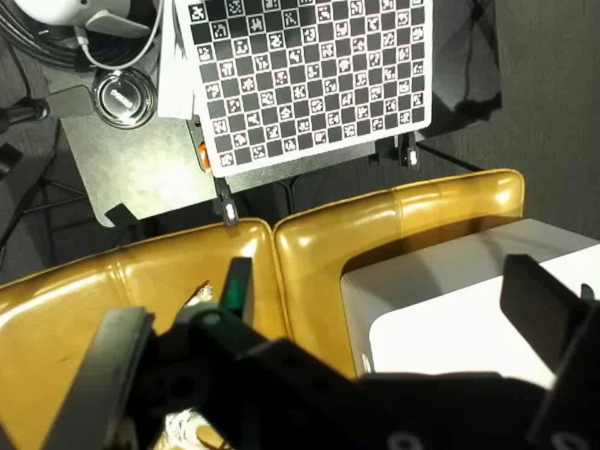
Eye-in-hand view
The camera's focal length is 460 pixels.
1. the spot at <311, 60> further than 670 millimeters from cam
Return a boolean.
False
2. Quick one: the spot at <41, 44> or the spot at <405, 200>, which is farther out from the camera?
Looks like the spot at <405, 200>.
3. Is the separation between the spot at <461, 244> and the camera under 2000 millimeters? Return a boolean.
True
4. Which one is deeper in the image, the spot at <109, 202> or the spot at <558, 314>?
That would be the spot at <109, 202>.
